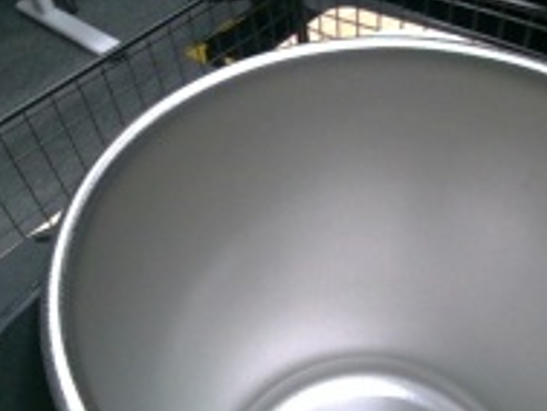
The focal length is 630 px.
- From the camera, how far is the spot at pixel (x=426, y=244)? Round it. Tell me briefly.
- About 11 cm from the camera.
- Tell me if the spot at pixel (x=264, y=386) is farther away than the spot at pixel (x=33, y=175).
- nope
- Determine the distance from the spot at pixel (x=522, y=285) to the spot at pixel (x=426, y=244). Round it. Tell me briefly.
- About 2 cm, straight-line.
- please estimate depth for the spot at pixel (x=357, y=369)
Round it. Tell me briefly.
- Close to 12 cm.
